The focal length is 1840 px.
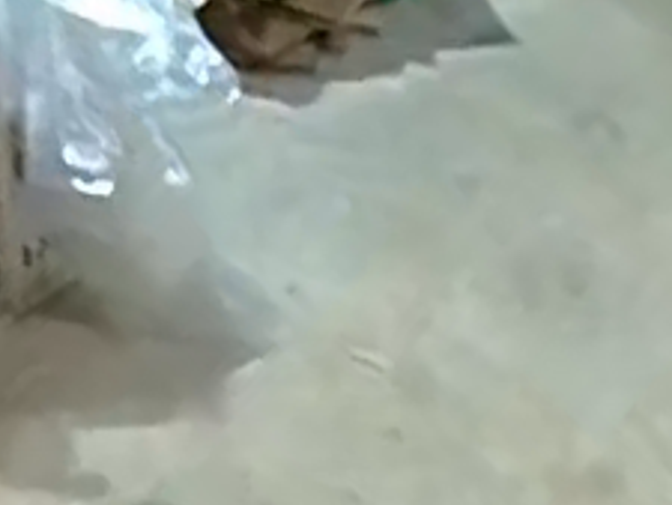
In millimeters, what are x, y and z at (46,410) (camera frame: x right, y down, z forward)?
(-209, 115, 1318)

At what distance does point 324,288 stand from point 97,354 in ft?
0.585

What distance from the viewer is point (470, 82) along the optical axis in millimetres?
1592

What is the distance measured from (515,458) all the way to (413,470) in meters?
0.071

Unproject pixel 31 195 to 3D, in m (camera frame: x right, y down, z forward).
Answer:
(-0.213, -0.040, 1.275)

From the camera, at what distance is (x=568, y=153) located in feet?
5.138

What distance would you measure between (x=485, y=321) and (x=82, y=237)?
0.965 ft

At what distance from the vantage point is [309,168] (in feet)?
4.864

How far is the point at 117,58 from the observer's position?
46.51 inches

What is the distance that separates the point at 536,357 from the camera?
4.202 feet

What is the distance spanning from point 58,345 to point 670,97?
0.576m

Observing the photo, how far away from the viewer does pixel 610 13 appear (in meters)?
1.649

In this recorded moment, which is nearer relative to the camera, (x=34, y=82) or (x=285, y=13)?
(x=34, y=82)

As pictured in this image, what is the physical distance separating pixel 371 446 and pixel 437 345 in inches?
4.44

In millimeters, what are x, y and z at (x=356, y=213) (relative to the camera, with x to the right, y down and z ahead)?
(16, -31, 1473)

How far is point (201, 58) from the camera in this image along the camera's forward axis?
48.95 inches

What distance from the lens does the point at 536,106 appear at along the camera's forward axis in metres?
1.589

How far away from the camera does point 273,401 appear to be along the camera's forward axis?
1.257 meters

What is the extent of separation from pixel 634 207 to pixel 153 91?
1.579ft
